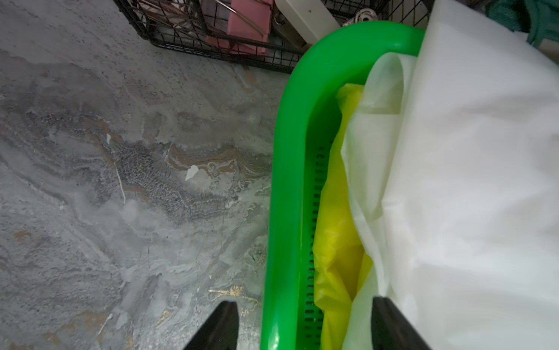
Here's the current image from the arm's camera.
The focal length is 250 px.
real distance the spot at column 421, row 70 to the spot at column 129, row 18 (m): 0.18
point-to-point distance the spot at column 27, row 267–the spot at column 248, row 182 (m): 0.16
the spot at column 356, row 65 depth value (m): 0.14
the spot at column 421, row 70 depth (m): 0.12
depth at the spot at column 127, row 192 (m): 0.21
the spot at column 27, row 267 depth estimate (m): 0.20
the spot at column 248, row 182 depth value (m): 0.22
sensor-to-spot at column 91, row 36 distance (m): 0.20
